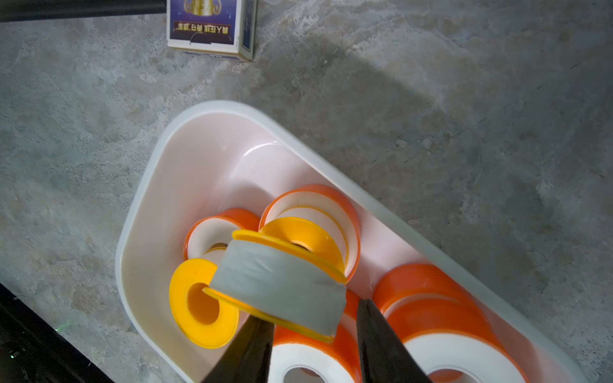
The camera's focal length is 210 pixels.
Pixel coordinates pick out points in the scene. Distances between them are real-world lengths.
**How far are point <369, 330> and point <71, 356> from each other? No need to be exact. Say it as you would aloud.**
Forty-three centimetres.

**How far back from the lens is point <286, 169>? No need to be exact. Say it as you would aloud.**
Sixteen centimetres.

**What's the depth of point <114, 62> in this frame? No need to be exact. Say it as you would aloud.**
Nineteen centimetres.

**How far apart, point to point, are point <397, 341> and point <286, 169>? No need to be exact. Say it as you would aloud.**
Twelve centimetres.

